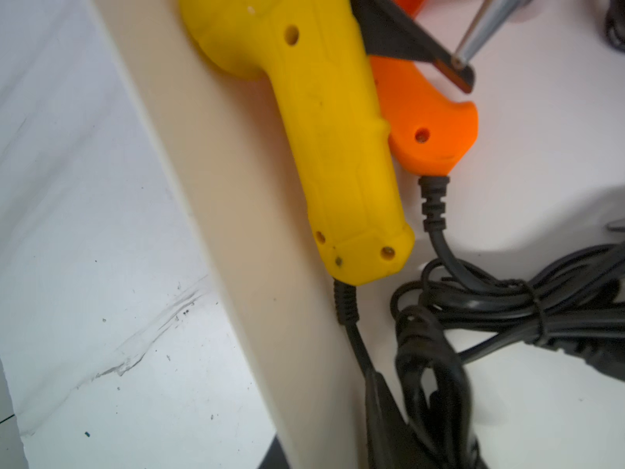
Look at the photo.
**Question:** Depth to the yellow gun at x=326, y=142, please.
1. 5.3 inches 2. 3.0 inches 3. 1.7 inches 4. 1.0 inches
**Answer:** 2.

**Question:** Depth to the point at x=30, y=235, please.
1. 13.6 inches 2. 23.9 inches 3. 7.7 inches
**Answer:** 3.

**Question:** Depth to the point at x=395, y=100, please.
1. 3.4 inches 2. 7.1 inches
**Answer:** 1.

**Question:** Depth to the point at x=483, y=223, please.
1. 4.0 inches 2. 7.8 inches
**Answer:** 1.

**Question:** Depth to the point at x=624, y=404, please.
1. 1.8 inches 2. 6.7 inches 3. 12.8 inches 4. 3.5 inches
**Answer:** 4.

